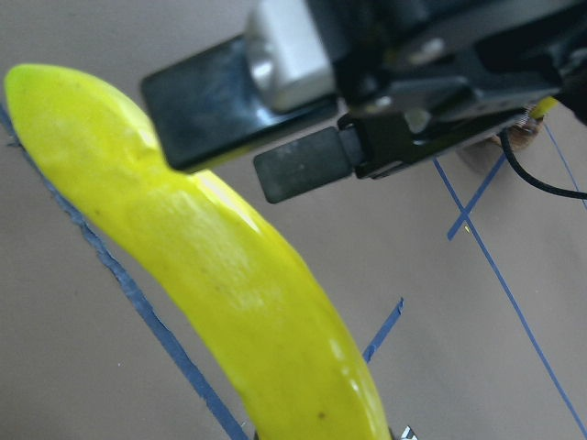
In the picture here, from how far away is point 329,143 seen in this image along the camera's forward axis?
167 millimetres

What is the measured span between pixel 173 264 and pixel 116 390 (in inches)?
6.80

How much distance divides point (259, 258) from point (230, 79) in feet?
0.170

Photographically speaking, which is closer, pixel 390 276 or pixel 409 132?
pixel 409 132

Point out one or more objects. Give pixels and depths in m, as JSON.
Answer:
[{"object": "banana", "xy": [230, 276], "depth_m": 0.125}]

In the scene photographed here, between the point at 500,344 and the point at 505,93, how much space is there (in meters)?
0.499

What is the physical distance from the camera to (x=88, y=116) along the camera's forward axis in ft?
0.419

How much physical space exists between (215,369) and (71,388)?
9.2 centimetres

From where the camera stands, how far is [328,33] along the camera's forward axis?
0.089 metres

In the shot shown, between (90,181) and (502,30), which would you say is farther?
(90,181)

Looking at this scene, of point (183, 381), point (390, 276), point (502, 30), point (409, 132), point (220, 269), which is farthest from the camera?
point (390, 276)

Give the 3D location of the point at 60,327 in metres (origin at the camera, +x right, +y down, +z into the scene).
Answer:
(-0.136, 0.061, 0.248)

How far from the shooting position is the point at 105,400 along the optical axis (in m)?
0.253

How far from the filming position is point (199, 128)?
4.00 inches

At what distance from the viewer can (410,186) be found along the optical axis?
1.613ft

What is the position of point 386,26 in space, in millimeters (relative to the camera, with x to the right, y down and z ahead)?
(18, -37, 81)

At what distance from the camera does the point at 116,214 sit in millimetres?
130

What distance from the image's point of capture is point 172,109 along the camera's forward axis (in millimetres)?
102
